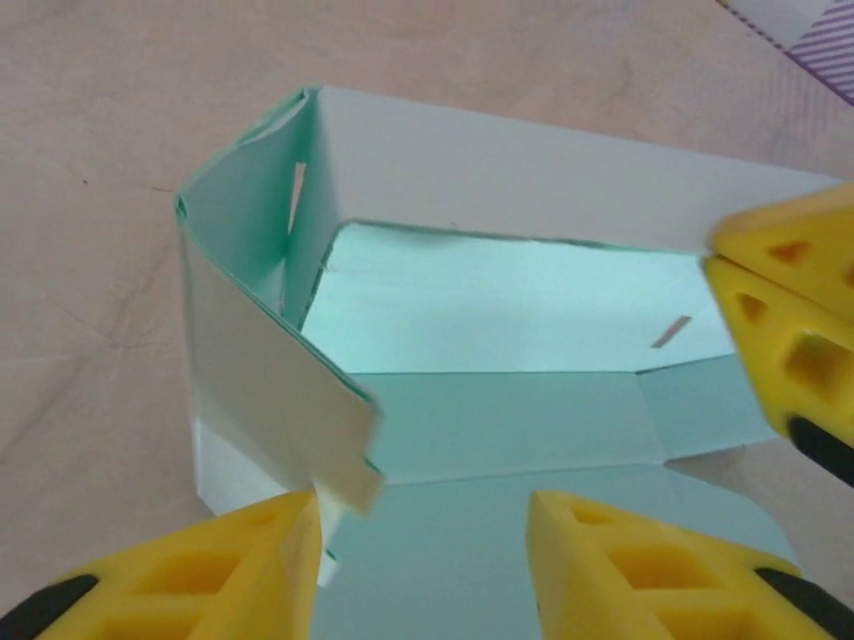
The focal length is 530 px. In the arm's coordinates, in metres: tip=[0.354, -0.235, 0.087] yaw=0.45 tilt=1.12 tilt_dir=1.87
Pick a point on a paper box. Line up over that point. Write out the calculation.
Paper box: pixel (526, 356)
Spot straight below the gripper: (349, 587)
Offset right in the picture ≈ 0.055 m
Offset up in the picture ≈ 0.075 m
Picture right, in the arm's axes = (cos(yaw), sin(yaw)) = (cos(0.45), sin(0.45)) = (0.900, 0.435)
Picture up, in the arm's axes = (-sin(yaw), cos(yaw)) = (-0.435, 0.900)
Move = offset right × picture right + offset up × picture up = 0.055 × (0.900, 0.435) + 0.075 × (-0.435, 0.900) = (0.017, 0.091) m
New position = tip + move = (0.354, -0.235) + (0.017, 0.091) = (0.371, -0.144) m
Distance to move = √(0.017² + 0.091²) = 0.093 m
Lined up to begin with (within 0.02 m)? 0.093 ≥ 0.02, so no
